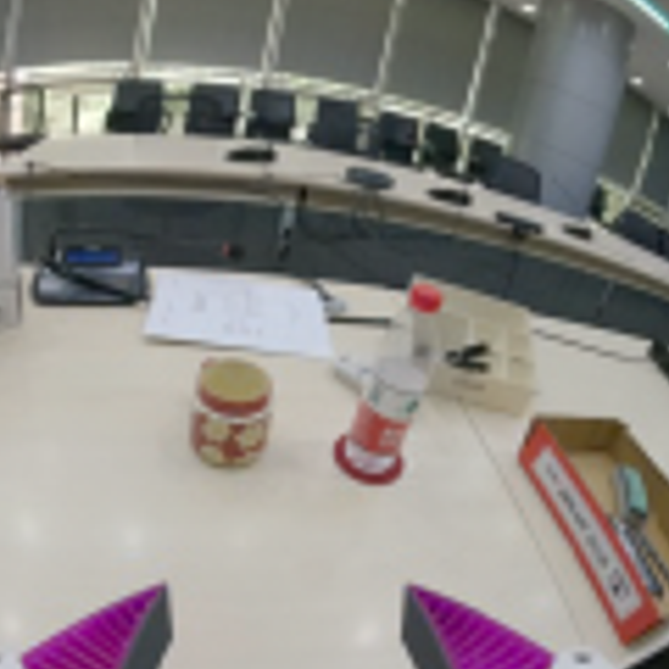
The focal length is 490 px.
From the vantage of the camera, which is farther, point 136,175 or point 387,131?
point 387,131

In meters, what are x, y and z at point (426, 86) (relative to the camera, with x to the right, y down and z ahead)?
(1.176, -3.111, 5.400)

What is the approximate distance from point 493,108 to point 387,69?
1.651 meters

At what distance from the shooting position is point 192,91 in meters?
4.118

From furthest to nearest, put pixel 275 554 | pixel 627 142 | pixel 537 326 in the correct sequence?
pixel 627 142 → pixel 537 326 → pixel 275 554

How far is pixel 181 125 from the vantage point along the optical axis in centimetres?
432.0

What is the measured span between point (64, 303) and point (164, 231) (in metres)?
1.526

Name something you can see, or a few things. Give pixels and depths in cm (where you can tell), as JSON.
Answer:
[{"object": "clear plastic water bottle", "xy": [381, 387]}, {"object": "open cardboard box", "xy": [616, 521]}, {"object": "pale table", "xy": [58, 515], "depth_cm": 39.9}, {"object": "small brown jar", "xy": [231, 415], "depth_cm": 47.7}]

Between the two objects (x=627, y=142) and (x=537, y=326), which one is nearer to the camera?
(x=537, y=326)

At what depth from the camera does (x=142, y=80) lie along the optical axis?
3.858 metres

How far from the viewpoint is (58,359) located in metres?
0.604

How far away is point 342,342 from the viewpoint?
807mm

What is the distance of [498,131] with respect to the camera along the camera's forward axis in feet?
19.837

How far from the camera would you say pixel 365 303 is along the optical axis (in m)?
0.962

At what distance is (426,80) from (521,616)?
610.7 cm

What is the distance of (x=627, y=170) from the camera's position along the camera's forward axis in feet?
21.988

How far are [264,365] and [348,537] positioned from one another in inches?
12.07

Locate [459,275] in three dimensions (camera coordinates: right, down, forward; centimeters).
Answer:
(69.8, -34.0, 265.1)
